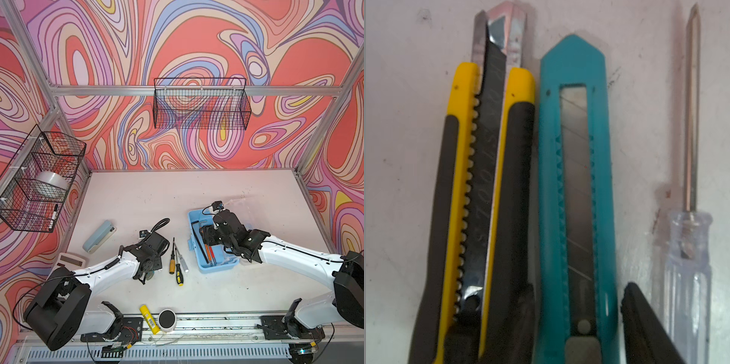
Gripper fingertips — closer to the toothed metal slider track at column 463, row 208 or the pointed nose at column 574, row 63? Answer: the toothed metal slider track
